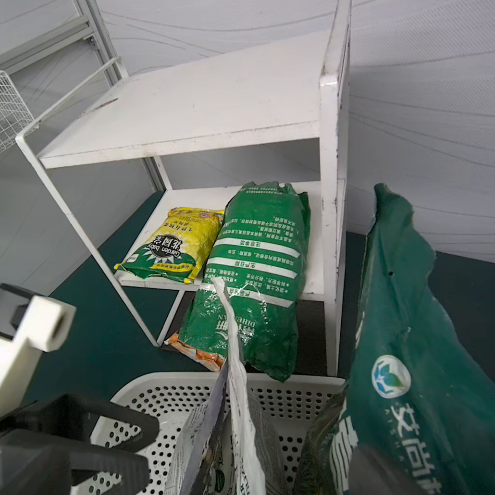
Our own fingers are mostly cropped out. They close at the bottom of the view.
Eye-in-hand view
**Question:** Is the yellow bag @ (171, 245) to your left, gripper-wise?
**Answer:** yep

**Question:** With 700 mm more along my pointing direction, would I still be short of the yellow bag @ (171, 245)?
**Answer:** nope

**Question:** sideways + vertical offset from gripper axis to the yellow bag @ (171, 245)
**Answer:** 40 mm to the left / 54 mm down

